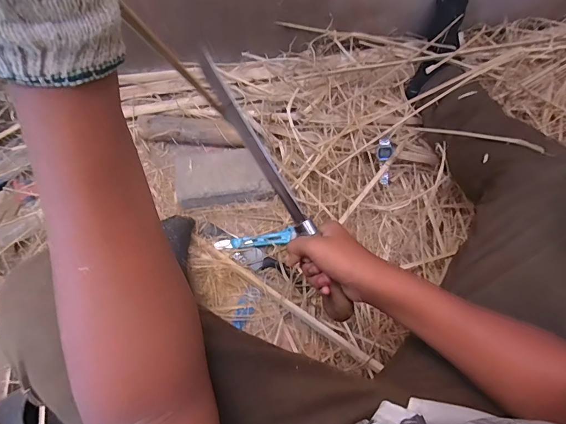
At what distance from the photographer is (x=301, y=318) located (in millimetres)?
649

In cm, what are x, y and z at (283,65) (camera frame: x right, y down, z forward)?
(-0.1, -34.7, 84.6)

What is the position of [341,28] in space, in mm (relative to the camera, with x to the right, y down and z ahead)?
(130, -411, 807)

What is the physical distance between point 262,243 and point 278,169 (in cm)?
15.3

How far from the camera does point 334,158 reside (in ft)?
2.421

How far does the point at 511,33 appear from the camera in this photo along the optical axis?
0.832 meters

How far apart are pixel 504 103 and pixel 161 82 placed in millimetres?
779

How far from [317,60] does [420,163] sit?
1.136 feet

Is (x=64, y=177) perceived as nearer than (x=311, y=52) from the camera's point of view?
Yes

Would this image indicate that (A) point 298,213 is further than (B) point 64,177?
Yes

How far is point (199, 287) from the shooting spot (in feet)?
2.394

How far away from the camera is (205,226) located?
30.09 inches

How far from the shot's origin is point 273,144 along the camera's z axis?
0.793m

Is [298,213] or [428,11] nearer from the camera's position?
[298,213]

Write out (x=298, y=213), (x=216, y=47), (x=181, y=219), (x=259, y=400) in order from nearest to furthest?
(x=259, y=400), (x=298, y=213), (x=181, y=219), (x=216, y=47)

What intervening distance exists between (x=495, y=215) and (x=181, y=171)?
57.1cm

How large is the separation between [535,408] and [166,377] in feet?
1.066

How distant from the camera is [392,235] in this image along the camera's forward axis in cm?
73.5

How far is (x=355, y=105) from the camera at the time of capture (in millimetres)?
822

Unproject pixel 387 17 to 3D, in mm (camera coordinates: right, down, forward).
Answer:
(229, -428, 795)

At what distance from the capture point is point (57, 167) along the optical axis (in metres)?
0.166

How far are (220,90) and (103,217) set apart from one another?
1.004ft

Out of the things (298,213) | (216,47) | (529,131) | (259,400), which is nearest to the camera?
(259,400)
